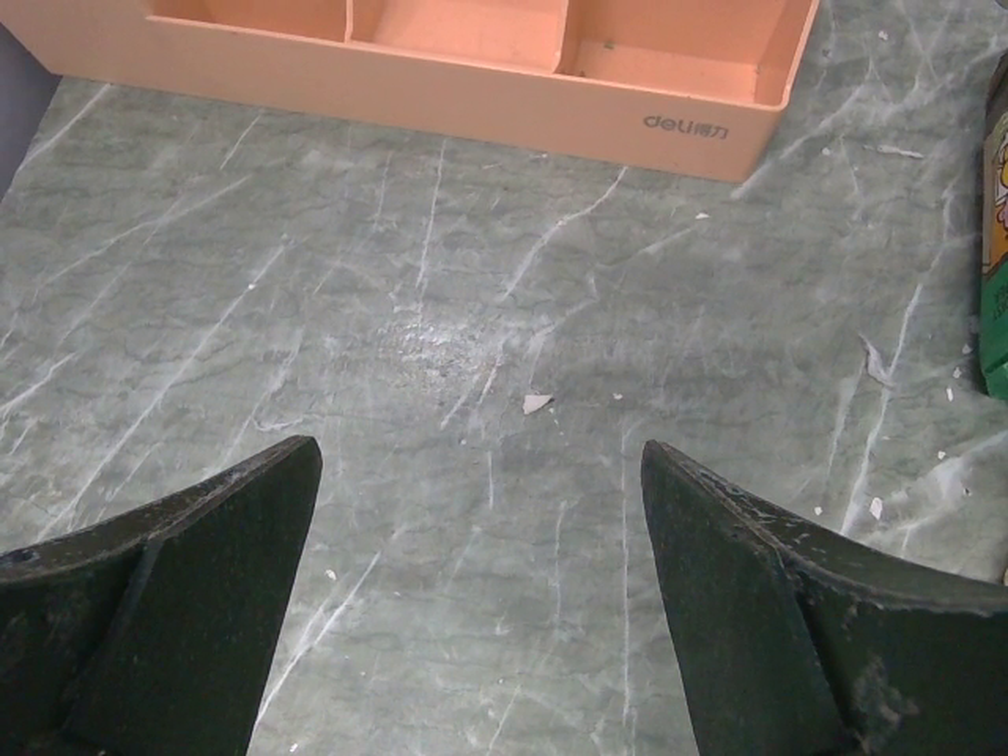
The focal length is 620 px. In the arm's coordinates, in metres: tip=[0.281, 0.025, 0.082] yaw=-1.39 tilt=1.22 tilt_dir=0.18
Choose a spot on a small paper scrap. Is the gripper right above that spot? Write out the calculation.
Small paper scrap: at (533, 402)
Going straight down, the gripper lands at: (513, 505)
Offset right in the image ~ 0.008 m
Offset up in the image ~ 0.037 m
Image right, in the arm's axes = (cos(yaw), sin(yaw)) = (cos(-1.39), sin(-1.39)) = (0.180, -0.984)
Image up, in the arm's axes = (-sin(yaw), cos(yaw)) = (0.984, 0.180)
Move = offset right * image right + offset up * image up = 0.008 * (0.180, -0.984) + 0.037 * (0.984, 0.180) = (0.038, -0.001) m
New position = tip + move = (0.281, 0.025) + (0.038, -0.001) = (0.319, 0.024) m
Distance to move = sqrt(0.038**2 + (-0.001)**2) = 0.038 m
Lined up (within 0.02 m)? 0.038 >= 0.02, so no
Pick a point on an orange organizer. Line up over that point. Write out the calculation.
Orange organizer: at (400, 51)
Going straight down, the gripper lands at: (513, 505)
Offset right in the image ~ -0.041 m
Offset up in the image ~ 0.161 m
Image right, in the arm's axes = (cos(yaw), sin(yaw)) = (cos(-1.39), sin(-1.39)) = (0.180, -0.984)
Image up, in the arm's axes = (-sin(yaw), cos(yaw)) = (0.984, 0.180)
Move = offset right * image right + offset up * image up = -0.041 * (0.180, -0.984) + 0.161 * (0.984, 0.180) = (0.151, 0.069) m
New position = tip + move = (0.281, 0.025) + (0.151, 0.069) = (0.432, 0.094) m
Distance to move = sqrt(0.151**2 + 0.069**2) = 0.166 m
Already lined up (within 0.02 m)? 0.166 >= 0.02, so no
